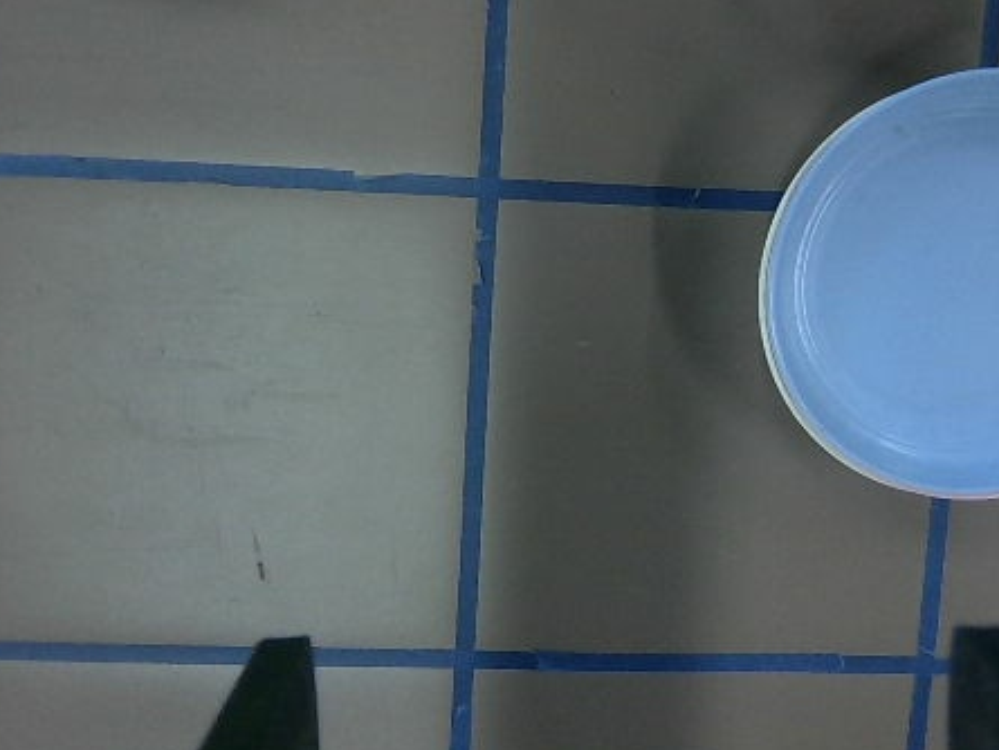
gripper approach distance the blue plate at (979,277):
0.36 m
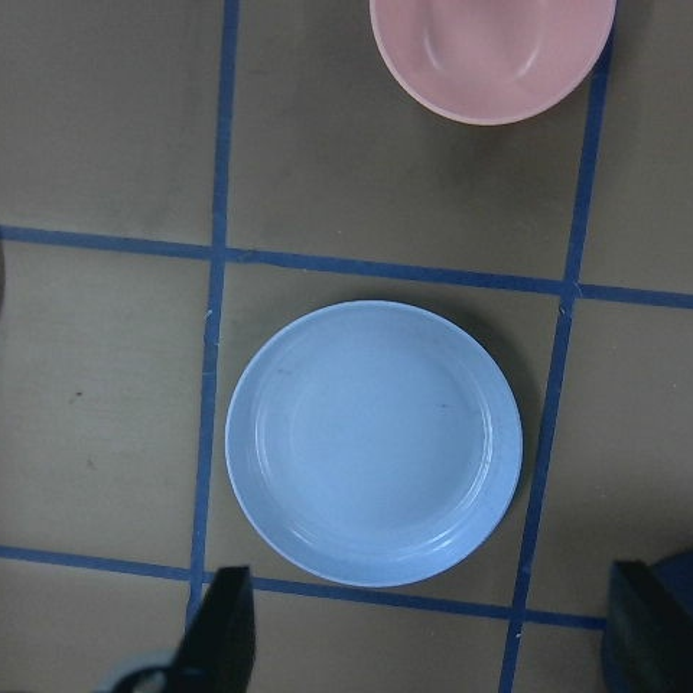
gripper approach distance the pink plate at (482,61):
0.29 m
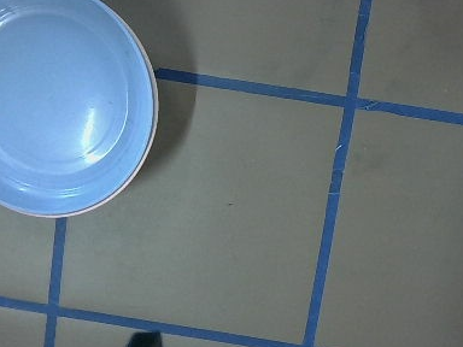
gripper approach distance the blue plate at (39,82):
0.35 m
